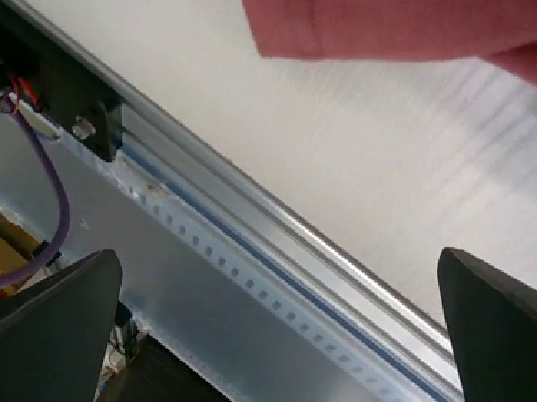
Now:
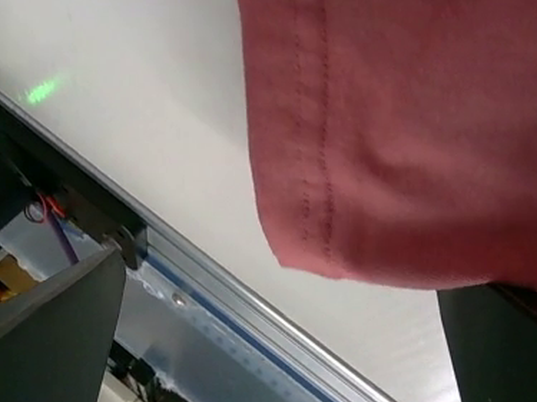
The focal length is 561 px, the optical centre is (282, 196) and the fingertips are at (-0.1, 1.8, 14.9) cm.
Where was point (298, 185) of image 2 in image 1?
out of view
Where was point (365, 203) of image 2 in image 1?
out of view
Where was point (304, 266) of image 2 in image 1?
[284, 50]
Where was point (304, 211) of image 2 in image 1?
out of view
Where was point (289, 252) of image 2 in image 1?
[270, 32]
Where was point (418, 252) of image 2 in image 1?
[403, 2]
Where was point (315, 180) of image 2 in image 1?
out of view
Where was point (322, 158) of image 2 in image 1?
out of view
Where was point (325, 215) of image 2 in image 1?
out of view
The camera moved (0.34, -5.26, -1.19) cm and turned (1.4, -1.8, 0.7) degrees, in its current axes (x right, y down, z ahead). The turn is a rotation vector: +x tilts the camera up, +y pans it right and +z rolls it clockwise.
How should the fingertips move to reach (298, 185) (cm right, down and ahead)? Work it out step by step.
Match in image 1: out of view, so can't triangulate
Depth by eye ≈ 14.1 cm
Right of the camera = (x − centre x) × depth / focal length = (298 − 282) × 14.1 / 561 = 0.4 cm
Down from the camera = (y − centre y) × depth / focal length = (185 − 196) × 14.1 / 561 = -0.3 cm
Offset = (right, down, depth) − fingertips = (0.4, -0.3, 14.1) − (-0.1, 1.8, 14.9) = (0.5, -2.1, -0.8) cm
Between the fingers? no
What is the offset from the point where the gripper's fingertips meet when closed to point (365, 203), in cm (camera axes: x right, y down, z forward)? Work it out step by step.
Match in image 1: out of view, so can't triangulate
Depth by eye ≈ 13.3 cm
Right of the camera = (x − centre x) × depth / focal length = (365 − 282) × 13.3 / 561 = 2.0 cm
Down from the camera = (y − centre y) × depth / focal length = (203 − 196) × 13.3 / 561 = 0.2 cm
Offset = (right, down, depth) − fingertips = (2.0, 0.2, 13.3) − (-0.1, 1.8, 14.9) = (2.1, -1.6, -1.6) cm
Between the fingers? no
